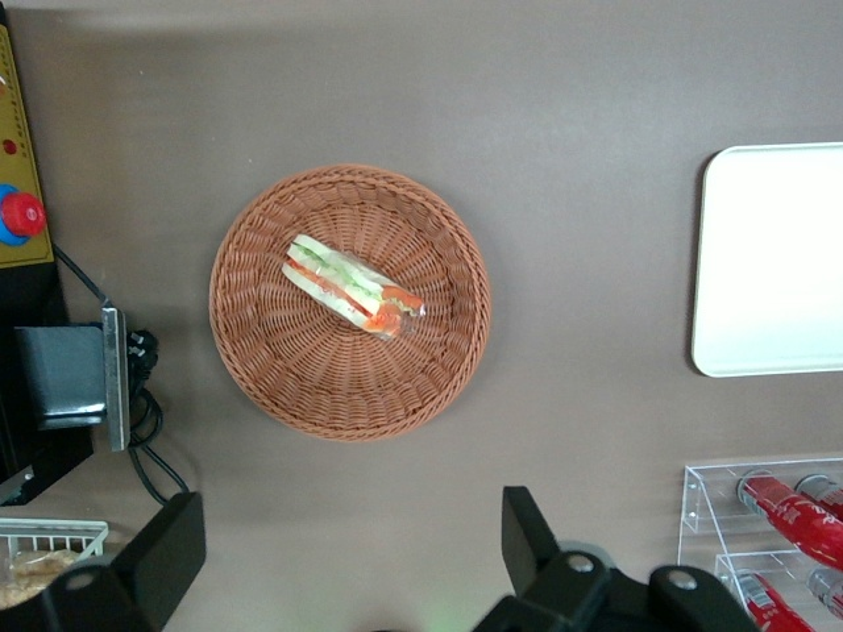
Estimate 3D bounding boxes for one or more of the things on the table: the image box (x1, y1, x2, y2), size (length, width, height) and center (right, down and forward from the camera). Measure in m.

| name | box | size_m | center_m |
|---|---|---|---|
| brown wicker basket | [209, 165, 490, 441] | [0.287, 0.284, 0.054] | [-0.076, -0.013, 0.565] |

